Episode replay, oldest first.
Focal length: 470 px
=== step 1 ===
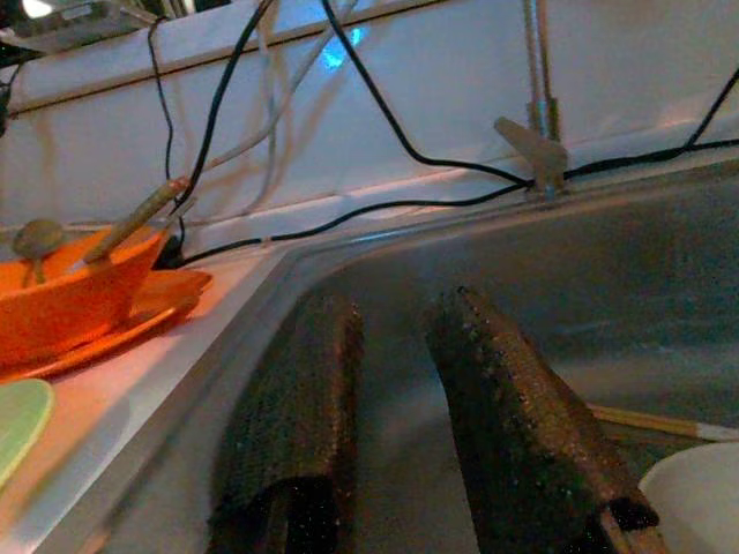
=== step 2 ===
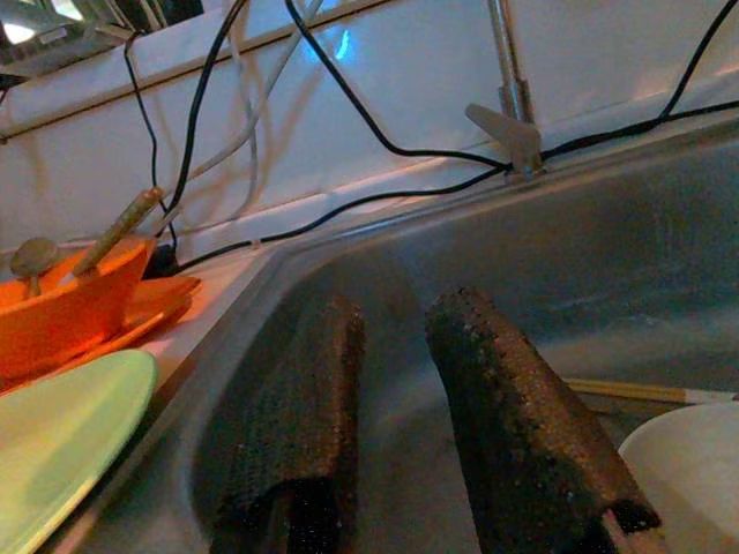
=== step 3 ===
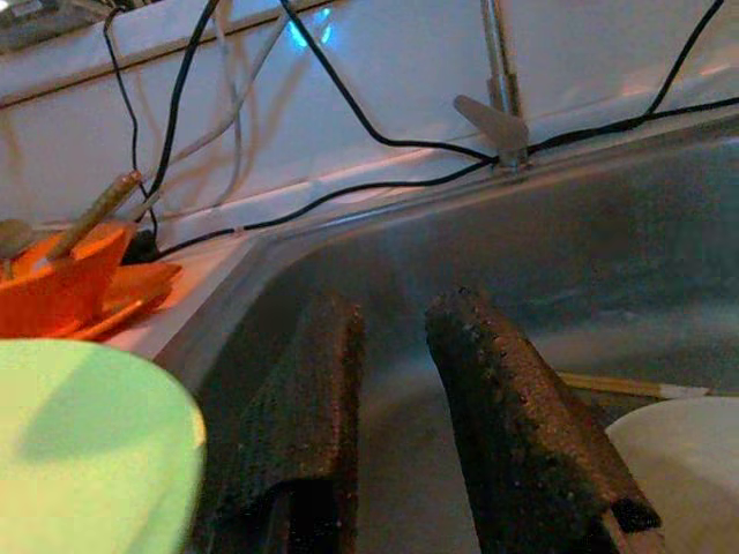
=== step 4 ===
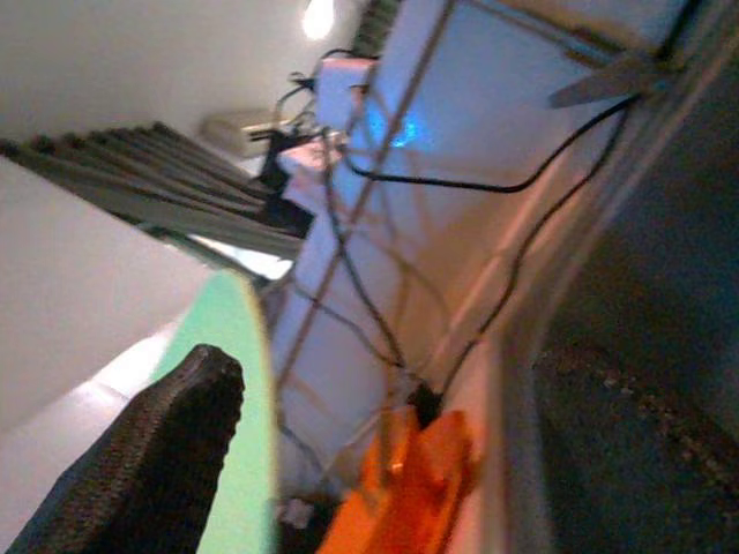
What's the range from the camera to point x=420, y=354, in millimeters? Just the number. 596
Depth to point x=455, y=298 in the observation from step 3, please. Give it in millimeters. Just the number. 98
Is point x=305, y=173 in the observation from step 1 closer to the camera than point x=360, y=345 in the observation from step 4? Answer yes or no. Yes.
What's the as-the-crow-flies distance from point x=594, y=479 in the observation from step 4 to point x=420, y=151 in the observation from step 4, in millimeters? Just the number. 452
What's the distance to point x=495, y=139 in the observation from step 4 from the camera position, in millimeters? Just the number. 477
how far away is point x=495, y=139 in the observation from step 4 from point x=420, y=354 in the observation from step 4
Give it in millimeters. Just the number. 281
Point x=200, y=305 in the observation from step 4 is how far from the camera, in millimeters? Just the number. 253
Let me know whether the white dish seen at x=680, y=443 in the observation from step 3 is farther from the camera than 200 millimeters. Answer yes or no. Yes.
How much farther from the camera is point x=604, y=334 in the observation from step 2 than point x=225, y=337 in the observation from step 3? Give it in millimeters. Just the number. 148
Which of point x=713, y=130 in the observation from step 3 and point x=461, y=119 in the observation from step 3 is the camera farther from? point x=461, y=119 in the observation from step 3
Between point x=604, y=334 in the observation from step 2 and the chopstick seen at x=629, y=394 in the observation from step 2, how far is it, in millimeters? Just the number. 65
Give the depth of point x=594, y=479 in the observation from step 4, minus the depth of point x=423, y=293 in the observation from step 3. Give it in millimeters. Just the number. -359
